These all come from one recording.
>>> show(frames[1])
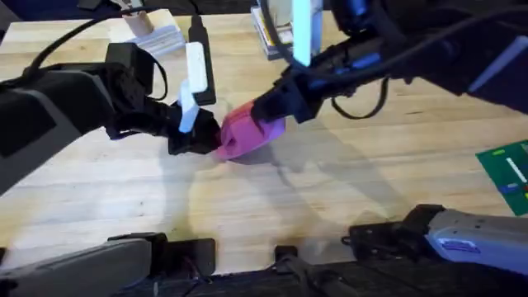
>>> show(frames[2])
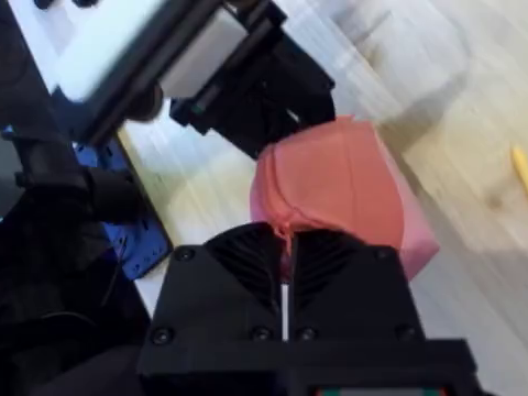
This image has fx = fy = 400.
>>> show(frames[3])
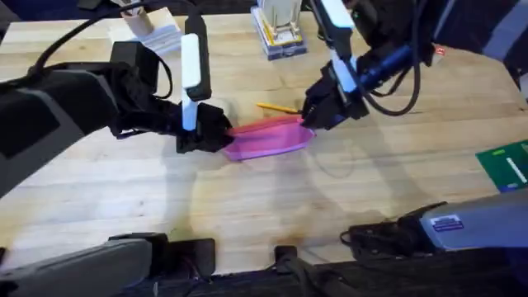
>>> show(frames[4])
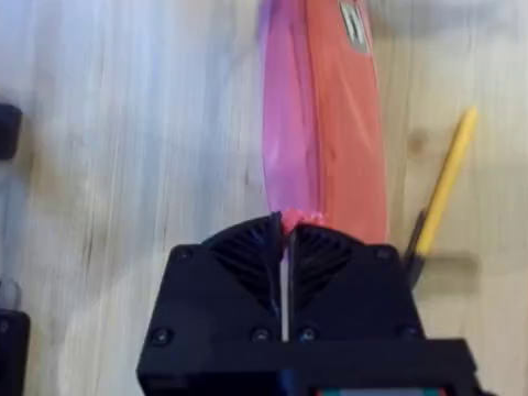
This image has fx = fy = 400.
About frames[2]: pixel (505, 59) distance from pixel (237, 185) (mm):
276
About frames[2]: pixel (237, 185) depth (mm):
438
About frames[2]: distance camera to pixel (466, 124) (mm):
339
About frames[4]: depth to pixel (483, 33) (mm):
292
